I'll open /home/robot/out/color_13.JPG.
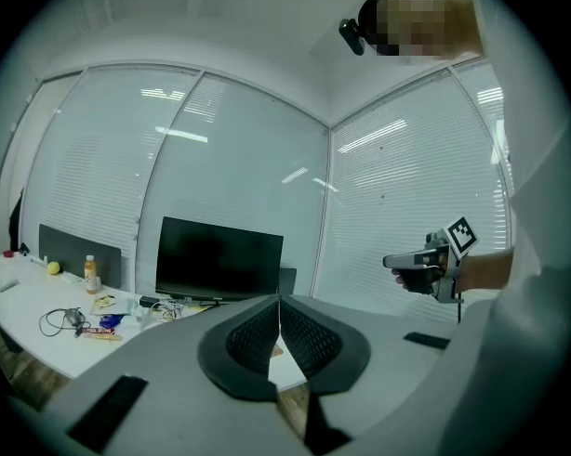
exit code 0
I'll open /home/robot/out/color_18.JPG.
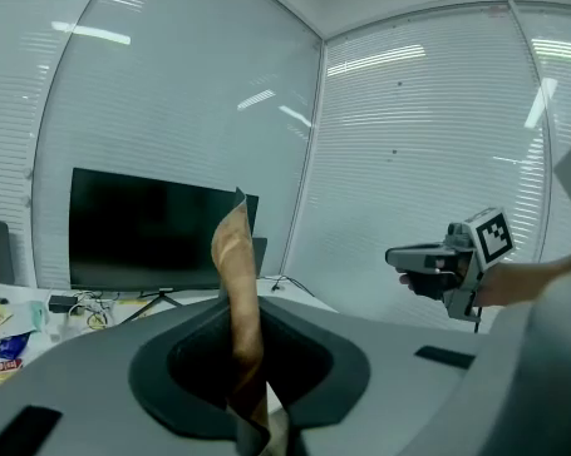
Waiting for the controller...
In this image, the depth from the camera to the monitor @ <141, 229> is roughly 17.3 in.
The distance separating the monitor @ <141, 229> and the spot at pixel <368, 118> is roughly 43.3 in.
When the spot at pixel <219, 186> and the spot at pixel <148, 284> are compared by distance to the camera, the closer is the spot at pixel <148, 284>.
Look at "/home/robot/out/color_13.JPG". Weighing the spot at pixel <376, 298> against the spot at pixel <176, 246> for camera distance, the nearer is the spot at pixel <176, 246>.
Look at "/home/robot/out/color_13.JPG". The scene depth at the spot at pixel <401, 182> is 26.1 in.
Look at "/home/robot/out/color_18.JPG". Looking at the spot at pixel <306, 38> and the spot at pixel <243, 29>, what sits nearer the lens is the spot at pixel <243, 29>.
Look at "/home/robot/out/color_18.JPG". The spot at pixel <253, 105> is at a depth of 29.8 in.
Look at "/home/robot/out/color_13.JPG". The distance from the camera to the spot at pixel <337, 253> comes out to 39.1 in.
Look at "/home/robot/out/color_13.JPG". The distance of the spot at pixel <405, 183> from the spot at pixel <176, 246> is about 47.8 in.
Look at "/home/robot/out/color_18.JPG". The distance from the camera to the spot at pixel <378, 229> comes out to 33.9 in.
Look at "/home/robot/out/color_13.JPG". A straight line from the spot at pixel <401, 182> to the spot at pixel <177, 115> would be 56.1 in long.
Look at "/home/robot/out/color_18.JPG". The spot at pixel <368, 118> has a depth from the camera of 34.0 in.
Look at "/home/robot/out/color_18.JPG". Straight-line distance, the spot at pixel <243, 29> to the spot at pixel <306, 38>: 20.0 in.
